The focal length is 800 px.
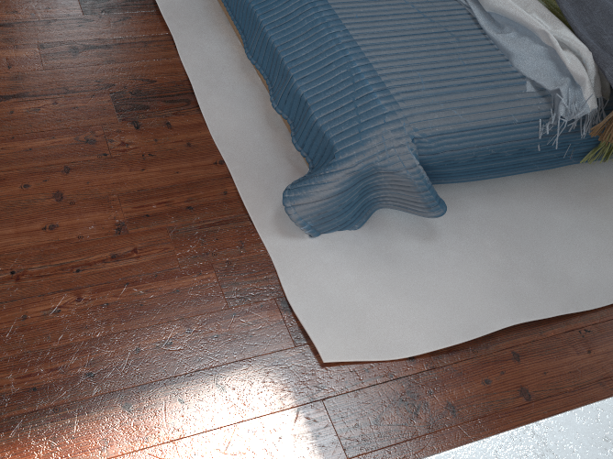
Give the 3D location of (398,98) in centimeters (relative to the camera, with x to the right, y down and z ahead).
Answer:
(25, -35, 213)

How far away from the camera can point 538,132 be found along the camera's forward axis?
2280 millimetres

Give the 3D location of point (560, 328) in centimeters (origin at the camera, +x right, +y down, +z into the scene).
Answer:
(64, 24, 214)

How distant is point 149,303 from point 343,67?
830 millimetres

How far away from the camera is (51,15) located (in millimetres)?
2532

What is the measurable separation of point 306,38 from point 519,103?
63 cm

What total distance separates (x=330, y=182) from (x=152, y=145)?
1.77 ft

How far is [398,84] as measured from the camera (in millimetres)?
2173

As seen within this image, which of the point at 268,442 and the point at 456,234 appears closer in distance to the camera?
the point at 268,442

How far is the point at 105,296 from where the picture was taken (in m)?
1.90

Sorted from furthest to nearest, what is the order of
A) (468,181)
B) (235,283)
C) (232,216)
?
1. (468,181)
2. (232,216)
3. (235,283)

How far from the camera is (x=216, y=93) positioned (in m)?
2.42

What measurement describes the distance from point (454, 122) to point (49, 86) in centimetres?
118

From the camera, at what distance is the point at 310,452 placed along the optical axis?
1783 mm

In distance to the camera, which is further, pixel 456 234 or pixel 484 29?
pixel 484 29

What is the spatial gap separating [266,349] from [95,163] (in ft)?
2.28

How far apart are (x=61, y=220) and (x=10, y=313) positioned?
0.93 feet

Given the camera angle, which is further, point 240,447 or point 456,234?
point 456,234

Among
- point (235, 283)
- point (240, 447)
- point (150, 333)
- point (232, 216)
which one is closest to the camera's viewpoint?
point (240, 447)

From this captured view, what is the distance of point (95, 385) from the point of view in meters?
1.76

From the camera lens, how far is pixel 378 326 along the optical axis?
2006 mm

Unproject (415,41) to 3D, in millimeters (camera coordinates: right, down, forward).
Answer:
(324, -550, 2328)

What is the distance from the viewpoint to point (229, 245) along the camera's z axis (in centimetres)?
208
